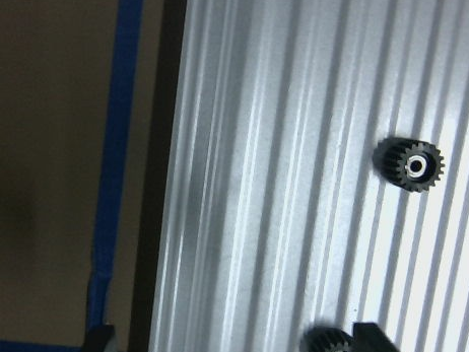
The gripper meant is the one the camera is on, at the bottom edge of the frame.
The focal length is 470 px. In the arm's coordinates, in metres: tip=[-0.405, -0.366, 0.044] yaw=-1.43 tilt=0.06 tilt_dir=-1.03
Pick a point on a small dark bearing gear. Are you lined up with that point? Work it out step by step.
Small dark bearing gear: at (410, 162)
Where the gripper would land: (217, 293)
Gap right in the picture ≈ 0.082 m
Gap up in the picture ≈ 0.056 m
Picture right, in the arm's axes = (cos(yaw), sin(yaw)) = (cos(-1.43), sin(-1.43)) = (0.140, -0.990)
Picture up, in the arm's axes = (-sin(yaw), cos(yaw)) = (0.990, 0.140)
Move = gap right * picture right + gap up * picture up = 0.082 * (0.140, -0.990) + 0.056 * (0.990, 0.140) = (0.067, -0.073) m
Target = tip + move = (-0.405, -0.366) + (0.067, -0.073) = (-0.338, -0.439) m
Length of the move = sqrt(0.067^2 + (-0.073)^2) = 0.099 m
Lined up (within 0.02 m)? 0.099 >= 0.02, so no
